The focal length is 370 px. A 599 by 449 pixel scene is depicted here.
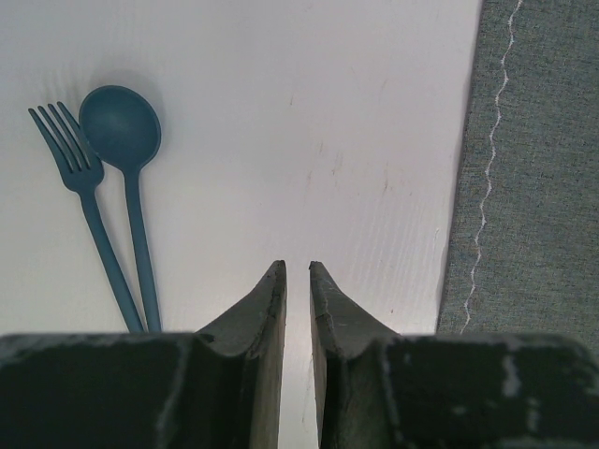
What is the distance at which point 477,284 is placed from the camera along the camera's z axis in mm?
248

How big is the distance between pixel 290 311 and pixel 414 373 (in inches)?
8.30

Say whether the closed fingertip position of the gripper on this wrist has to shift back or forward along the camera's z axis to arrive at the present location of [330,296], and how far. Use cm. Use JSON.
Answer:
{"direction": "back", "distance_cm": 4.6}

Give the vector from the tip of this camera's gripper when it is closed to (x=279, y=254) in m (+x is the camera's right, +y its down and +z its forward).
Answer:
(-0.012, 0.000, 0.081)

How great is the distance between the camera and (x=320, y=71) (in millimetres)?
216

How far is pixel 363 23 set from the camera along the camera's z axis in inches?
8.43

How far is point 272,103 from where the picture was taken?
216 mm

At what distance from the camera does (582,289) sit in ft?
0.84

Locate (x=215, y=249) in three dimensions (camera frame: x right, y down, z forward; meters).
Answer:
(-0.054, 0.015, 0.226)

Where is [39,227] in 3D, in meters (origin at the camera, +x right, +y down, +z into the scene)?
(-0.155, 0.001, 0.213)

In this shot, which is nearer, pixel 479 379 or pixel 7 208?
pixel 479 379

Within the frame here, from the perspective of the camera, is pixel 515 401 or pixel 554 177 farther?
pixel 554 177

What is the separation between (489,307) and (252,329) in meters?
0.22

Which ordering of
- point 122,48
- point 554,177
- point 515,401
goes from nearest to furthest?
point 515,401
point 122,48
point 554,177

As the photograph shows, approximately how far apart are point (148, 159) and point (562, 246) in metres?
0.28

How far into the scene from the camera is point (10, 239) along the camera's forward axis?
0.696 feet

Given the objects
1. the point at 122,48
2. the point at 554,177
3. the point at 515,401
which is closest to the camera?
the point at 515,401

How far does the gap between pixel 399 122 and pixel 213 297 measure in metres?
0.16

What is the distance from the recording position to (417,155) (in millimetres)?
230

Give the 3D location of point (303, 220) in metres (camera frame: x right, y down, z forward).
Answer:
(0.001, -0.003, 0.229)

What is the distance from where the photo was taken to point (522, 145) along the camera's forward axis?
0.24m

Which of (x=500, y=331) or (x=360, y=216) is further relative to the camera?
(x=500, y=331)

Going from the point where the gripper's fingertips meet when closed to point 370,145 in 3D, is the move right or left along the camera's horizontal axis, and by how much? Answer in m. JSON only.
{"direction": "right", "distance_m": 0.044}

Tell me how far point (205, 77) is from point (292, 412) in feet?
0.73

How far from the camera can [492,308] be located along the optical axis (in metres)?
0.25

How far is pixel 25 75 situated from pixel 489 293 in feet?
1.03

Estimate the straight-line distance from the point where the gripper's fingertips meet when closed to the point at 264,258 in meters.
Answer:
0.08
